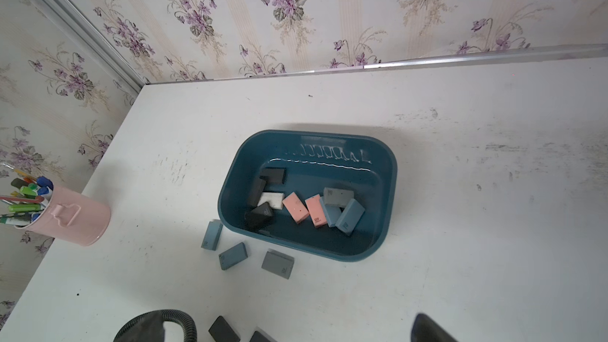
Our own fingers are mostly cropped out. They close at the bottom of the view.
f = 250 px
The dark eraser seen at x=224, y=336, relative to the gripper: left side or right side? Left.
The grey-blue eraser seen at x=234, y=254, relative to the gripper: left side or right side? Left.
The blue eraser seen at x=347, y=220, relative to the gripper: left side or right side? Right.
To have my jaws aim straight at the dark eraser seen at x=224, y=336, which way in my camera view: up or down? Down.
distance from camera to the grey-blue eraser seen at x=234, y=254? Round it. Write numbers in words. Forty centimetres.
